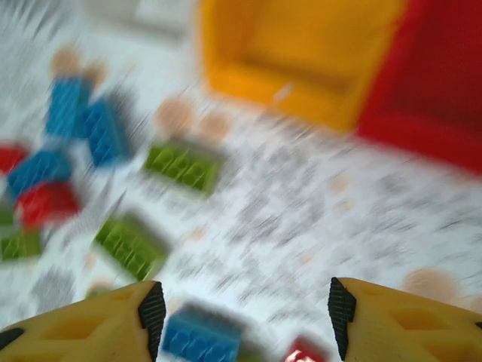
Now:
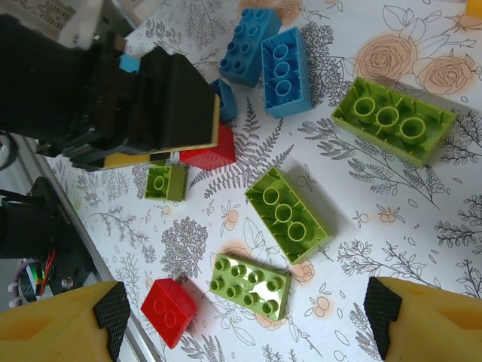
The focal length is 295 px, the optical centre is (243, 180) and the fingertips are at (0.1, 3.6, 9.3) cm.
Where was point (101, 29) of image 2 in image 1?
out of view
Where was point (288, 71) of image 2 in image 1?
[105, 134]
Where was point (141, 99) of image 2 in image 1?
out of view
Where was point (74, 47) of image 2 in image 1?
out of view
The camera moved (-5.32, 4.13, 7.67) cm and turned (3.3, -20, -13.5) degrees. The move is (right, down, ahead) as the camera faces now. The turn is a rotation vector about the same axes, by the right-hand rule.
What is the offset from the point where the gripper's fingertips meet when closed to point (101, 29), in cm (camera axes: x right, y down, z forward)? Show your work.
Match in image 1: out of view, so can't triangulate
Depth by eye ≈ 17.3 cm
Right of the camera ≈ -8.4 cm
Down from the camera ≈ -9.0 cm
From the fingertips = (right, down, depth) - fingertips = (-8.4, -9.0, 17.3) - (0.1, 3.6, 9.3) = (-8.5, -12.6, 8.0) cm
Between the fingers? no
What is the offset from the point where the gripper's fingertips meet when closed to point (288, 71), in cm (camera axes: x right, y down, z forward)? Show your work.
Match in image 1: (105, 134)
Lens distortion: small
Corrected for the turn = (105, 134) rotated by (-3.3, 20, 13.5) degrees = (228, 138)
Disparity in y = 138 - 71 = 67 px
Pixels from centre = 138 - 180 = -42 px
Depth = (focal length × move down - pixels from centre × move ahead) / disparity = (295 × 4.13 - (-42) × 7.67) / 67 = (1218.35 - (-322.14)) / 67 = 1540.49 / 67 = 23.0 cm
Right of the camera = (x - centre x) × depth / focal length = (288 - 243) × 23.0 / 295 = 3.5 cm
Down from the camera = (y - centre y) × depth / focal length = (71 - 180) × 23.0 / 295 = -8.5 cm
From the fingertips = (right, down, depth) - fingertips = (3.5, -8.5, 23.0) - (0.1, 3.6, 9.3) = (3.4, -12.1, 13.7) cm
Between the fingers? no
